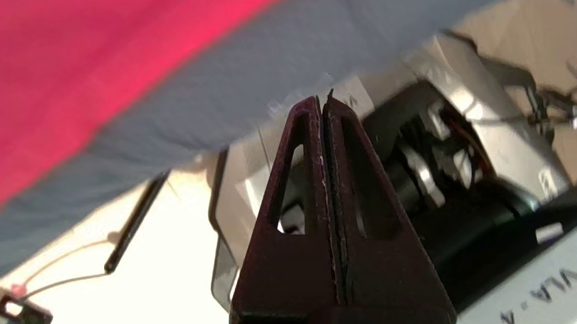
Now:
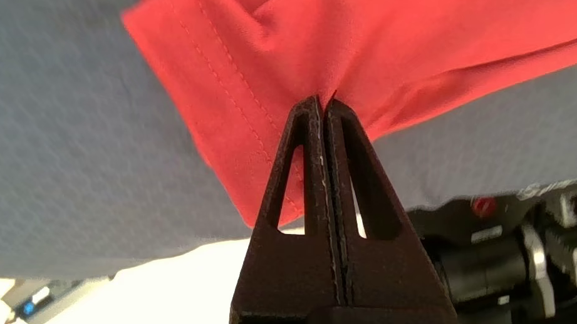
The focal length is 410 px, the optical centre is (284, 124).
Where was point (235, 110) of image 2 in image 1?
out of view
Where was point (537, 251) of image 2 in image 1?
[422, 168]
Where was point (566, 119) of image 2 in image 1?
[244, 35]
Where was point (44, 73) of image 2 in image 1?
out of view
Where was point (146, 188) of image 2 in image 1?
out of view
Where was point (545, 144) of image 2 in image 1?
[244, 63]
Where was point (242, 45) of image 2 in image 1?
out of view
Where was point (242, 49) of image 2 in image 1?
out of view
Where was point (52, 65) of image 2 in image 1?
out of view
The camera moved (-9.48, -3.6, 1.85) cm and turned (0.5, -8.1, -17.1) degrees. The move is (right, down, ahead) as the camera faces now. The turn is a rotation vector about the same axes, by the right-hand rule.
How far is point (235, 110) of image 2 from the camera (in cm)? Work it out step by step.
Match in image 1: out of view, so can't triangulate
Estimated depth ≈ 14.4 cm
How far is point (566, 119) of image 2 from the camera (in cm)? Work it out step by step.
Match in image 1: (244, 35)
Lens distortion: small
Corrected for the turn = (244, 35) rotated by (-0.5, 8.1, 17.1) degrees = (329, 39)
Shift in x = 329 - 566 = -237 px
Pixels from centre = 329 - 284 = 45 px
Depth = (focal length · move right - pixels from centre · move ahead) / shift = (410 · (-9.48) - 45 · 1.85) / (-237) = (-3886.8 - 83.25) / (-237) = -3970.05 / (-237) = 16.8 cm
